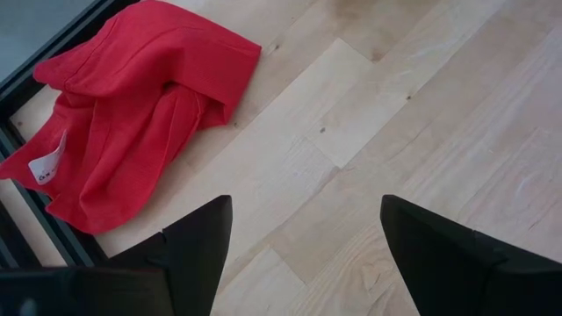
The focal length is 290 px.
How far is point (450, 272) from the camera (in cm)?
7.0
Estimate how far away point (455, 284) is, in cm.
6.8
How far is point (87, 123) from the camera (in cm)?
27.3
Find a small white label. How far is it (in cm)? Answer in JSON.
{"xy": [44, 166], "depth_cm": 25.4}
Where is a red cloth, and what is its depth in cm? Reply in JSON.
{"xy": [153, 80], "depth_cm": 25.3}
